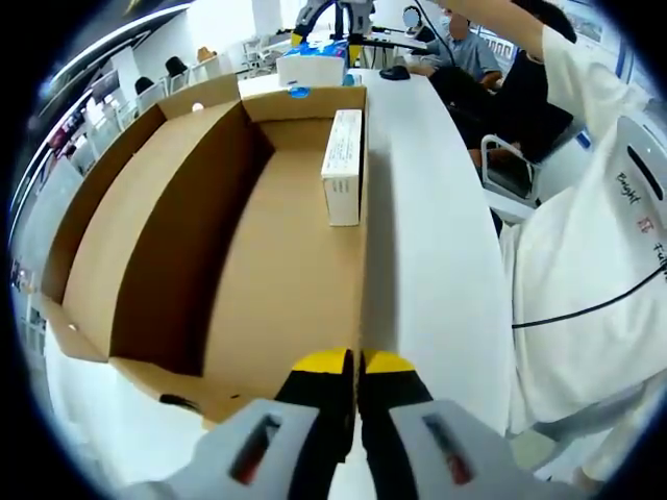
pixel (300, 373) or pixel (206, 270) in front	pixel (300, 373)
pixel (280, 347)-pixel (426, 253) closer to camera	pixel (280, 347)
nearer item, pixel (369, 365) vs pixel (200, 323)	pixel (369, 365)
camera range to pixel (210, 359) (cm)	15
